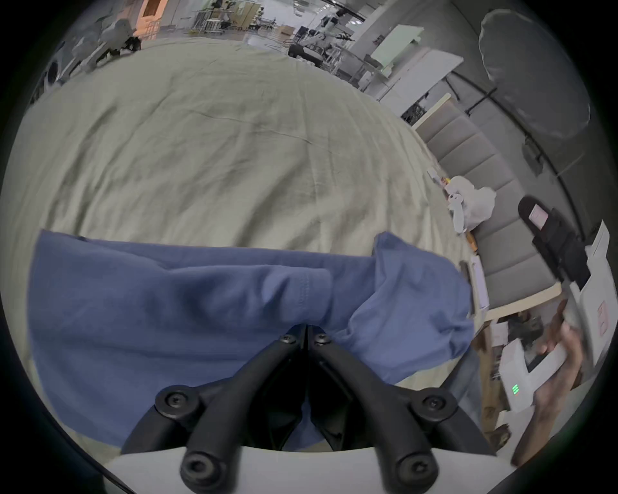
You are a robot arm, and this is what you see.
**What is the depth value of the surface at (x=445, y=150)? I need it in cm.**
71.5 cm

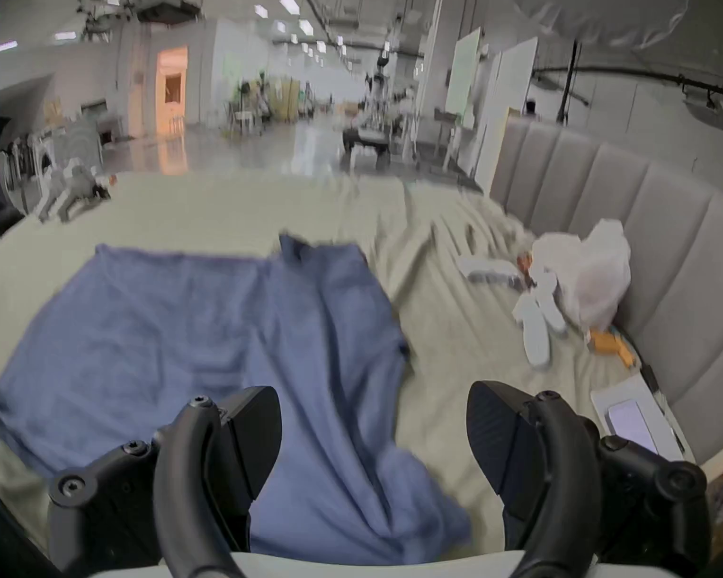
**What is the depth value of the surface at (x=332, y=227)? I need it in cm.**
59.6 cm

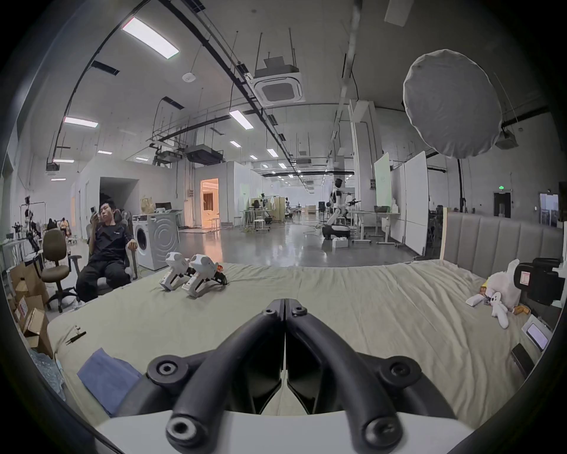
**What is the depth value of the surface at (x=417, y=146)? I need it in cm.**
526.5 cm

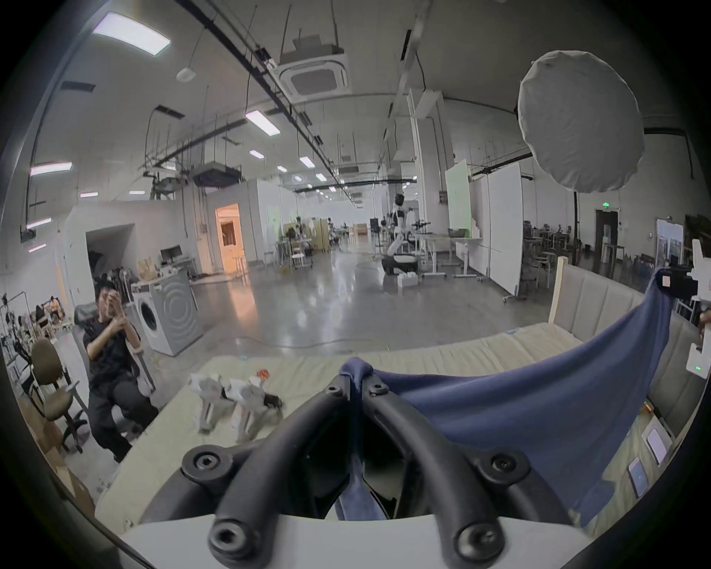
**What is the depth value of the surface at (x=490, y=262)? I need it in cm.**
300.1 cm

